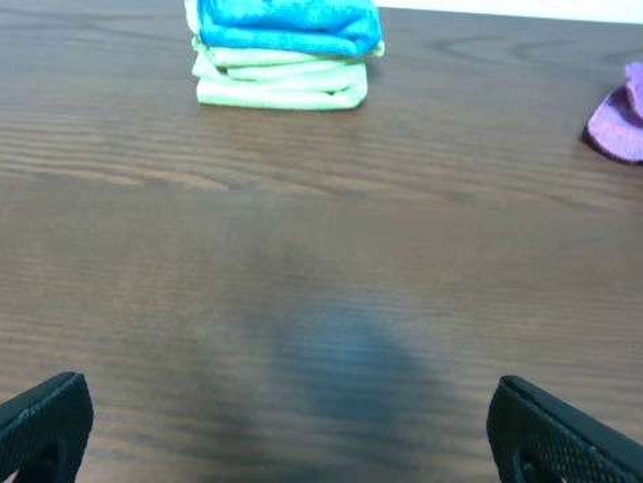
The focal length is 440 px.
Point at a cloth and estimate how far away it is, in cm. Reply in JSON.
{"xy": [326, 27], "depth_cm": 35.2}
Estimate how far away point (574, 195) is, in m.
0.326
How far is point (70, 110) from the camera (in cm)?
36.5
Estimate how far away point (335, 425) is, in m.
0.209
